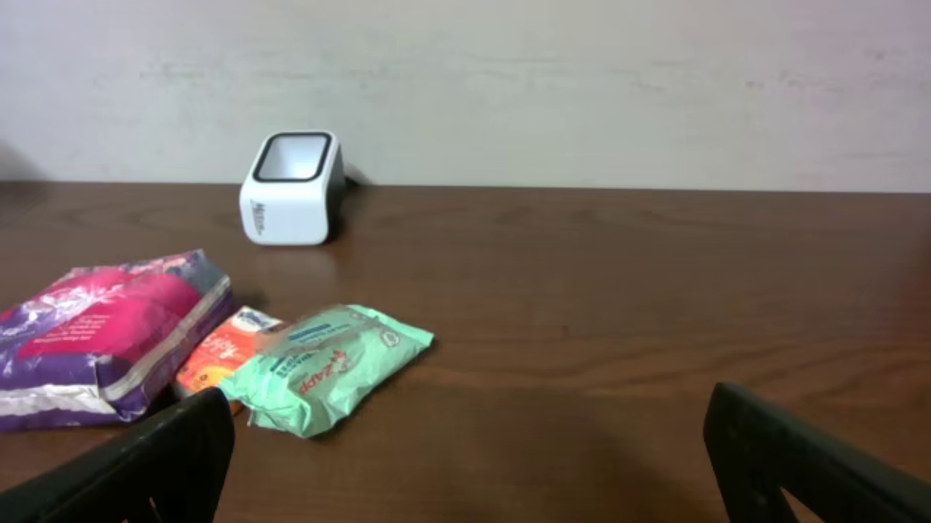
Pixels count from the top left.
L/R of the packet at (224, 350) w.r.t. gripper: Left
the packet at (224, 350) forward distance from tips along the gripper's axis: 19 cm
camera depth of the package at (335, 355): 30 cm
TCP lateral offset to the package at (335, 355): 8 cm left
